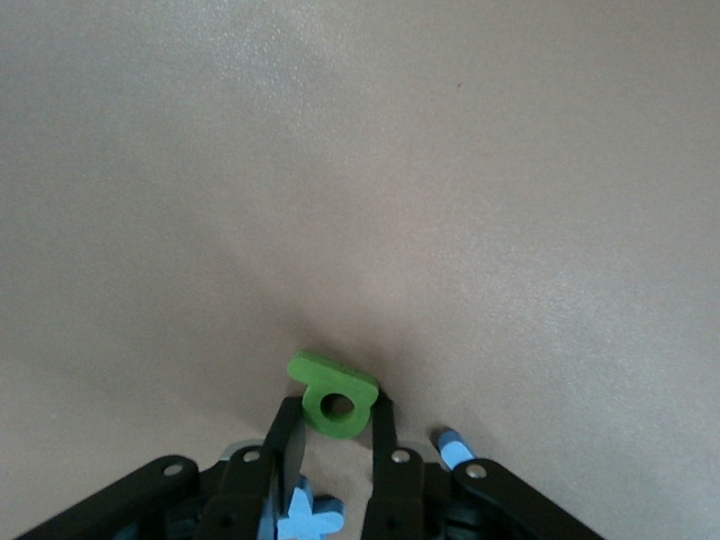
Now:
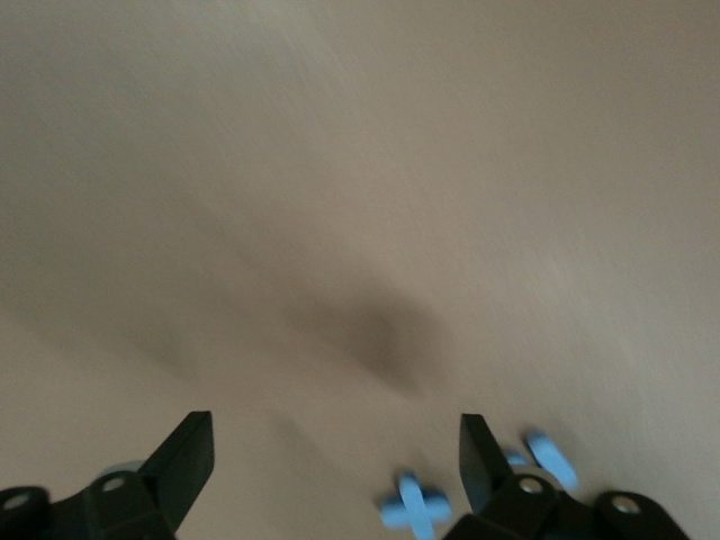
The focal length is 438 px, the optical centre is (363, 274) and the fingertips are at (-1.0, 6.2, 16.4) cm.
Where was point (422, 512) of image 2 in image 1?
[308, 519]
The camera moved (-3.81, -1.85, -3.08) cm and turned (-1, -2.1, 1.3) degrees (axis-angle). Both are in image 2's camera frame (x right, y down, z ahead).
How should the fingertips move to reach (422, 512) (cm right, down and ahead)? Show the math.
Same point in image 1: (308, 519)
Lens distortion: small
With the camera's turn undone = (308, 519) rotated by (1, 2.1, -1.3) degrees = (330, 509)
Disparity in x = 330 − 422 = -92 px
Pixels from centre = 330 − 363 = -33 px
Depth = (focal length × move right − pixels from centre × move ahead) / disparity = (438 × (-3.81) − (-33) × (-3.08)) / (-92) = (-1668.78 − 101.64) / (-92) = -1770.42 / (-92) = 19.2 cm
Right of the camera = (x − centre x) × depth / focal length = (422 − 363) × 19.2 / 438 = 2.6 cm
Down from the camera = (y − centre y) × depth / focal length = (512 − 274) × 19.2 / 438 = 10.4 cm
Offset = (right, down, depth) − fingertips = (2.6, 10.4, 19.2) − (-1.0, 6.2, 16.4) = (3.6, 4.2, 2.8) cm
If I closed now, would that point be between the fingertips? no
